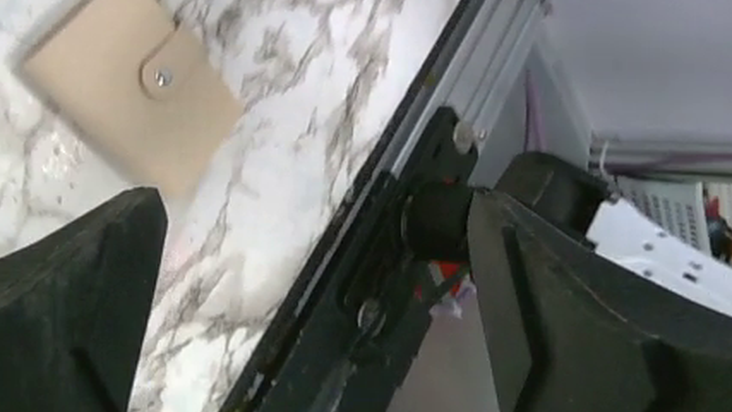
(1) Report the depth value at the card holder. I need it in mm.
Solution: About 349 millimeters
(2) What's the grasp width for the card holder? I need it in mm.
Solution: About 78 millimeters
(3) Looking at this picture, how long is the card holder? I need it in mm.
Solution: About 110 millimeters
